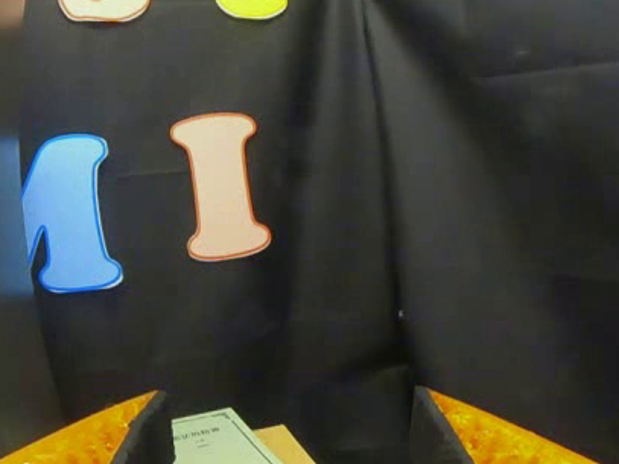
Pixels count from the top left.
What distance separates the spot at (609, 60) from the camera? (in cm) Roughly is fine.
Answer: 57
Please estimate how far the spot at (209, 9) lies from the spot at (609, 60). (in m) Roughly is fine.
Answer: 0.72
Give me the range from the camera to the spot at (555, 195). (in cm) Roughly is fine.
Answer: 67
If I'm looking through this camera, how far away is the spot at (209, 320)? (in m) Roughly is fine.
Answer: 0.86
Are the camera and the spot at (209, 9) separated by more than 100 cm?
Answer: No.
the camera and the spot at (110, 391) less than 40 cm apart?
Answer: No.
